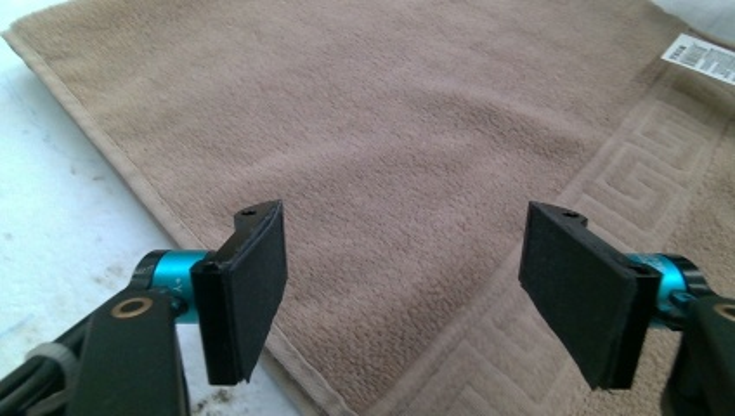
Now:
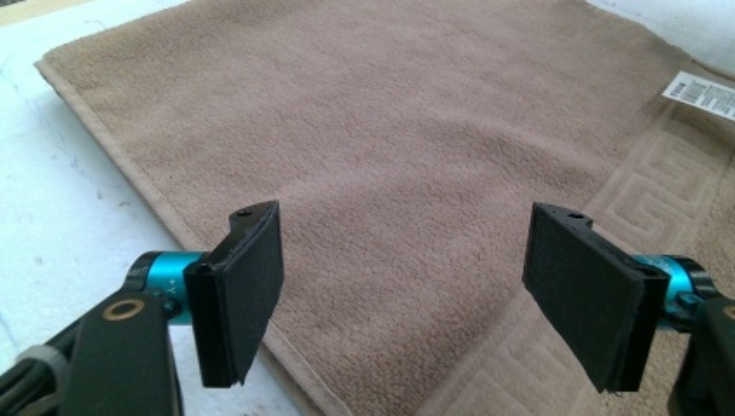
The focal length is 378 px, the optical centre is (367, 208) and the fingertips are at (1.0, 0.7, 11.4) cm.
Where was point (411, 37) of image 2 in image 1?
[399, 7]
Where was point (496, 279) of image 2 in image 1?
[482, 250]
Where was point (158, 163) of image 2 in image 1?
[132, 135]
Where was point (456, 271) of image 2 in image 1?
[440, 241]
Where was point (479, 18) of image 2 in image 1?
out of view
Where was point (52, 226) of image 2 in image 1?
[23, 201]
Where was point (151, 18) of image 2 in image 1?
out of view
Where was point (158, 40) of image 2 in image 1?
[133, 10]
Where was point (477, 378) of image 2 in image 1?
[460, 349]
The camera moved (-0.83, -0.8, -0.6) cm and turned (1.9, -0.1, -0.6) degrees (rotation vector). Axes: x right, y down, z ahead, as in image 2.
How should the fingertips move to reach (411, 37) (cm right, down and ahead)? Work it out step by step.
Same point in image 1: (399, 7)
Lens distortion: small
Corrected for the turn = (399, 7) rotated by (-1.9, 0.1, 0.6) degrees = (401, 23)
Shift in y = 23 - 37 = -14 px
Pixels from centre = 23 - 208 = -185 px
Depth = (focal length * move down - pixels from centre * move ahead) / shift = (378 * (-0.8) - (-185) * (-0.6)) / (-14) = (-302.4 - 111) / (-14) = -413.4 / (-14) = 29.5 cm
Right of the camera = (x - centre x) * depth / focal length = (411 - 367) * 29.5 / 378 = 3.4 cm
Down from the camera = (y - centre y) * depth / focal length = (37 - 208) * 29.5 / 378 = -13.3 cm
Offset = (right, down, depth) - fingertips = (3.4, -13.3, 29.5) - (1.0, 0.7, 11.4) = (2.4, -14.0, 18.1) cm
Is that point where the fingertips would close? no
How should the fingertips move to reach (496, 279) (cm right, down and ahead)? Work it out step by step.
Same point in image 1: (482, 250)
Lens distortion: small
Corrected for the turn = (482, 250) rotated by (-1.9, 0.1, 0.6) degrees = (483, 264)
Shift in y = 264 - 279 = -15 px
Pixels from centre = 264 - 208 = 56 px
Depth = (focal length * move down - pixels from centre * move ahead) / shift = (378 * (-0.8) - 56 * (-0.6)) / (-15) = (-302.4 - (-33.6)) / (-15) = -268.8 / (-15) = 17.9 cm
Right of the camera = (x - centre x) * depth / focal length = (496 - 367) * 17.9 / 378 = 6.1 cm
Down from the camera = (y - centre y) * depth / focal length = (279 - 208) * 17.9 / 378 = 3.4 cm
Offset = (right, down, depth) - fingertips = (6.1, 3.4, 17.9) - (1.0, 0.7, 11.4) = (5.1, 2.7, 6.5) cm
Is that point where the fingertips would close? no
